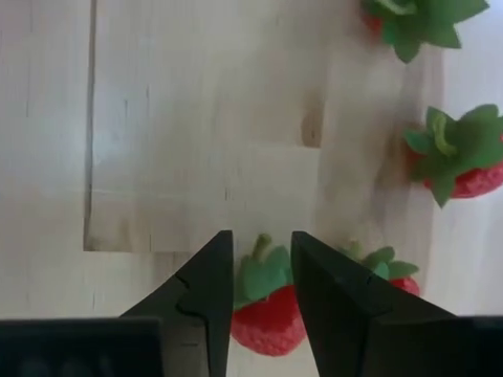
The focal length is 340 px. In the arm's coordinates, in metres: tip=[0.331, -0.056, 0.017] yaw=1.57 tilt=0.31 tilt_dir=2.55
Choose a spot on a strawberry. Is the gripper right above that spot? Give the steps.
Strawberry: at (267, 307)
Going straight down, the gripper lands at: (251, 226)
Gap right in the picture: about -0.001 m
Gap up in the picture: about -0.021 m
Picture right, in the arm's axes = (cos(yaw), sin(yaw)) = (cos(1.57), sin(1.57)) = (0.001, 1.000)
Picture up, in the arm's axes = (-sin(yaw), cos(yaw)) = (-1.000, 0.001)
Move = gap right * picture right + gap up * picture up = -0.001 * (0.001, 1.000) + (-0.021) * (-1.000, 0.001) = (0.021, -0.001) m
Target = tip + move = (0.331, -0.056) + (0.021, -0.001) = (0.352, -0.057) m
Length of the move = sqrt(0.021^2 + (-0.001)^2) = 0.021 m
Lined up (within 0.02 m)? 0.021 >= 0.02, so no
